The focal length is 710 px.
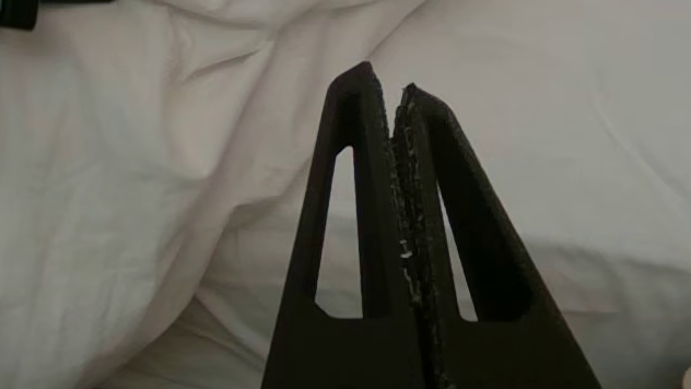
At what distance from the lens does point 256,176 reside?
433 millimetres

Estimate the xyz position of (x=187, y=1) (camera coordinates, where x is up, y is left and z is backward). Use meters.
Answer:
(0.111, 0.091, -0.394)

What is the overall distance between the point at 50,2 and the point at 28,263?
0.424ft

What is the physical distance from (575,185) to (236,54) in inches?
9.00

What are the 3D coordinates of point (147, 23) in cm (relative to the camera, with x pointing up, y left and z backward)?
(9.5, 11.0, -38.1)

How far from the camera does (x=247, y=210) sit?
1.446 feet

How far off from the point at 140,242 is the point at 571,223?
0.258 metres

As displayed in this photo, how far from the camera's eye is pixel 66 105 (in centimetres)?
35.1

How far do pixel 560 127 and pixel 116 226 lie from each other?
0.959 ft

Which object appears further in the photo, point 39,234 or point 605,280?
point 605,280

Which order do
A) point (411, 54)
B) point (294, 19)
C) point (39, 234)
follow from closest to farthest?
point (39, 234) → point (294, 19) → point (411, 54)

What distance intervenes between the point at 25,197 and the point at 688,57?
0.456 m

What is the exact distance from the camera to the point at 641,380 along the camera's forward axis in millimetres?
495

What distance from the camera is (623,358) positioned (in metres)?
0.485

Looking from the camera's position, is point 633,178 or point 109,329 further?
point 633,178

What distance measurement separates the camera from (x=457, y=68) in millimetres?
503

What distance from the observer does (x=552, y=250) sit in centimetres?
44.1

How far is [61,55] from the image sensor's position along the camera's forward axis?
0.355m

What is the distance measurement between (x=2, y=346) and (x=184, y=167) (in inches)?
4.67

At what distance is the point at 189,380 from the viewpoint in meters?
0.560

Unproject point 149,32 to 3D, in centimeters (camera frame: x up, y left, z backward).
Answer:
(8.9, 10.8, -37.9)

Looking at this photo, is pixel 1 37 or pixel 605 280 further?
pixel 605 280

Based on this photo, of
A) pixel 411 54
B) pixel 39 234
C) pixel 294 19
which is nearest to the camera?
pixel 39 234
